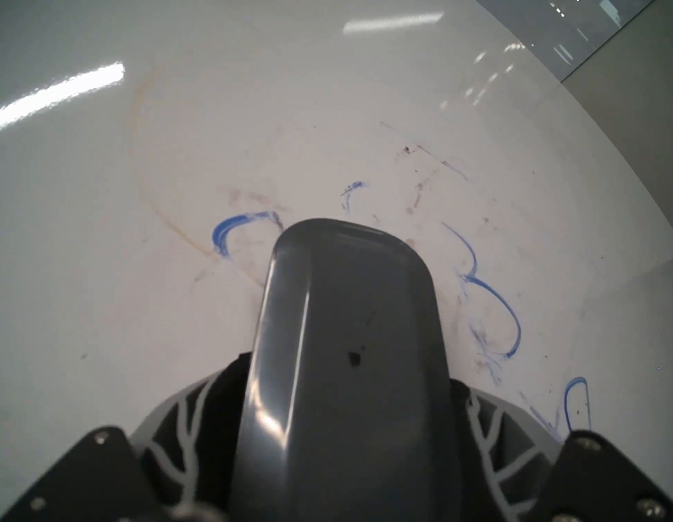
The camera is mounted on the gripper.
Guess how far the spot at pixel (x=458, y=145) is from the lens. Measure in centimetres. Roughly is fine. Reply in plain English. -> Approximately 25 centimetres.
Please tell me the depth of the spot at pixel (x=214, y=458) as seen from the camera. Measure in centimetres. Roughly is fine. Reply in plain English. -> Somewhere near 7 centimetres.
Which object, the spot at pixel (x=426, y=74) or the spot at pixel (x=413, y=316), has more distance to the camera? Reply in plain English. -> The spot at pixel (x=426, y=74) is the farther one.
